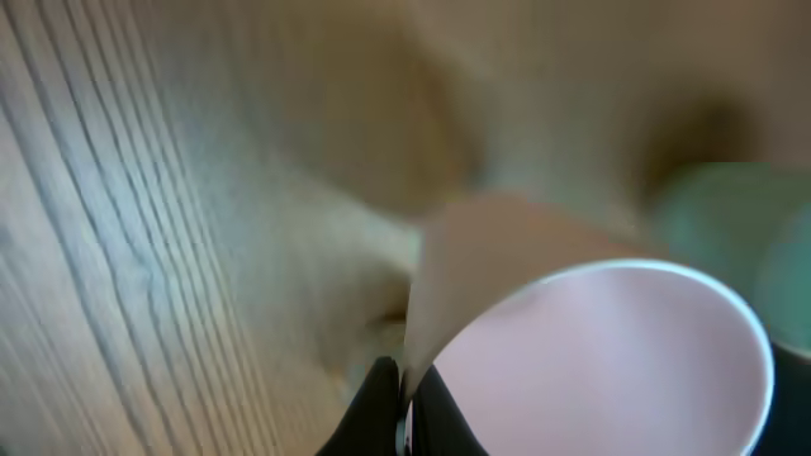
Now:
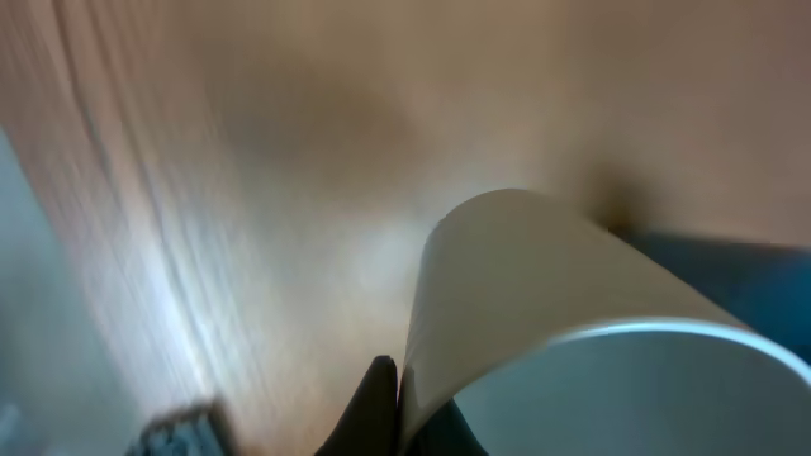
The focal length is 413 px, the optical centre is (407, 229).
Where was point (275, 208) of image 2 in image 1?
[282, 249]
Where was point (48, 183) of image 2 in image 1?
out of view
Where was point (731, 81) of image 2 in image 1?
out of view
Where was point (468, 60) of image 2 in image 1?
[654, 41]
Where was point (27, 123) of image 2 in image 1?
out of view
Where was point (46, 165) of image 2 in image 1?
out of view
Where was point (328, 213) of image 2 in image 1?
[368, 266]
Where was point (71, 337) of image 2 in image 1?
out of view
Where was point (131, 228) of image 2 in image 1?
[29, 256]
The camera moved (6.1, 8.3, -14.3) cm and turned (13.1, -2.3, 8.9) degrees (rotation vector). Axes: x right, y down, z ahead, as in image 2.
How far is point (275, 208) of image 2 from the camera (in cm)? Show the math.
Match in image 1: (282, 249)
Lens distortion: small
Without the rotation = (282, 249) rotated by (-13.1, 2.3, -8.9) degrees = (307, 364)
Disparity in y = 364 - 208 = 156 px
Pixels from centre = 364 - 229 = 135 px
Depth = (focal length × move down - pixels from centre × move ahead) / disparity = (413 × 8.3 - 135 × (-14.3)) / 156 = (3427.9 - (-1930.5)) / 156 = 5358.4 / 156 = 34.3 cm
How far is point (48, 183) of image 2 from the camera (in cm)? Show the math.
Match in image 1: out of view, so can't triangulate
Estimated depth ≈ 31.7 cm
